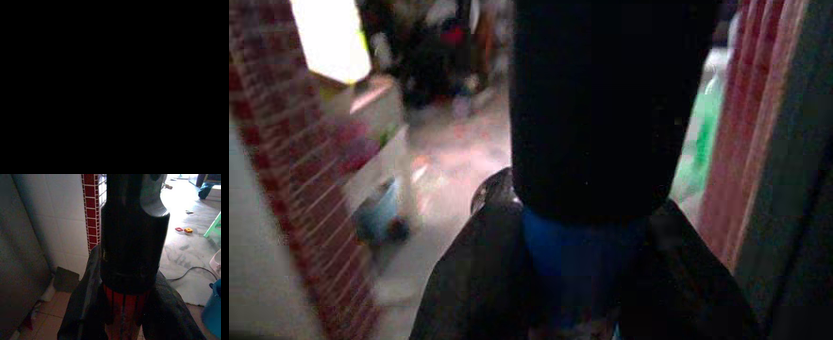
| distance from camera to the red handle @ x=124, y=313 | 6.3 centimetres |
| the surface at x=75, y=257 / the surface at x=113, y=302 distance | 86.9 centimetres |
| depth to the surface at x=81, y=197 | 66.5 centimetres |
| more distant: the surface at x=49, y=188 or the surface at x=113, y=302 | The surface at x=49, y=188 |
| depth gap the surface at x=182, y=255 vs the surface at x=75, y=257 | 40.9 centimetres |
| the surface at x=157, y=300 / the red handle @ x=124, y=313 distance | 1.6 centimetres |
